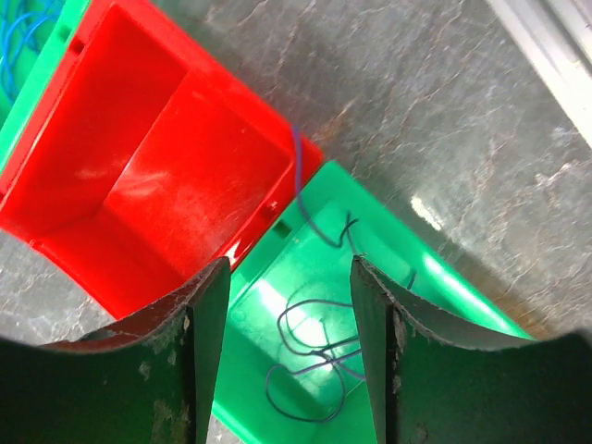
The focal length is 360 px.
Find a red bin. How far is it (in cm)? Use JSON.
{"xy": [149, 170], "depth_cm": 24.7}
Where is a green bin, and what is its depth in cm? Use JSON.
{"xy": [290, 267], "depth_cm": 23.7}
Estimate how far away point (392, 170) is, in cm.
21.5
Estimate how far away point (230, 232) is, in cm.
24.2
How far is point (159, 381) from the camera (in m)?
0.073
